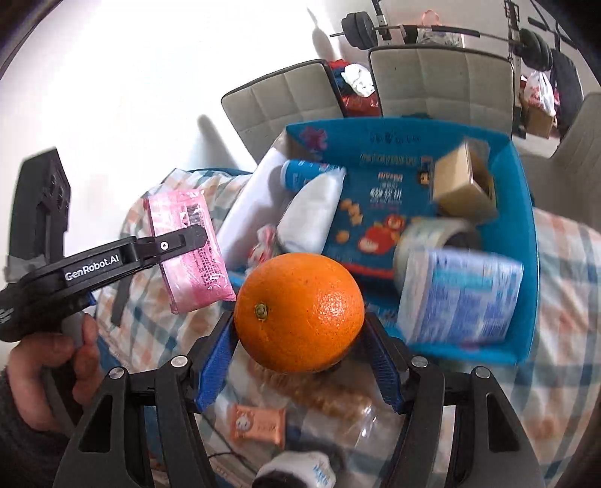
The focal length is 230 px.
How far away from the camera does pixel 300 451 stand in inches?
8.24

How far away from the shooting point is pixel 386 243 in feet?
0.738

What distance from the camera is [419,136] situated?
9.45 inches

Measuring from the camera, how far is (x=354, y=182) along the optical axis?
0.274 metres

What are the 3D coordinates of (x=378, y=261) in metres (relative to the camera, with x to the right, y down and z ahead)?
(0.078, 0.008, 0.222)

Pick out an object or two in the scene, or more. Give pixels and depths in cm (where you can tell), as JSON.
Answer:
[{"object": "clear tape roll", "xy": [432, 240]}, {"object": "tan cube-shaped carton", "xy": [462, 184], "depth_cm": 17.0}, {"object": "round orange fruit", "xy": [299, 312], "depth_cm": 9.0}, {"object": "blue-and-white carton", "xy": [458, 300], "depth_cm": 11.5}, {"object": "orange sachet", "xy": [257, 424], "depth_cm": 24.3}, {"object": "blue cylindrical can", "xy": [301, 173], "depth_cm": 28.3}]

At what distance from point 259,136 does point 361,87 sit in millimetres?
867

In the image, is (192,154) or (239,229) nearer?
(239,229)

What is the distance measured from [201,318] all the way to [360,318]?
1.059ft

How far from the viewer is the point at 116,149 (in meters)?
0.487

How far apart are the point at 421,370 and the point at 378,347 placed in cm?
2.3

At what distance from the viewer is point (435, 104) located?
0.436 m

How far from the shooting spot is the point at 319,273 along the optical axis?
9.9 centimetres

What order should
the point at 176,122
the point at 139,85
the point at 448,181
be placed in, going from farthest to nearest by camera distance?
the point at 176,122
the point at 139,85
the point at 448,181

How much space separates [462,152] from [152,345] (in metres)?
0.583

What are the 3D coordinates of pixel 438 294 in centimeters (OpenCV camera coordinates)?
(8.3, 2.5, 11.9)

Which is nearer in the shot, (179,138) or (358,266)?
(358,266)

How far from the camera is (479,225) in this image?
202 millimetres
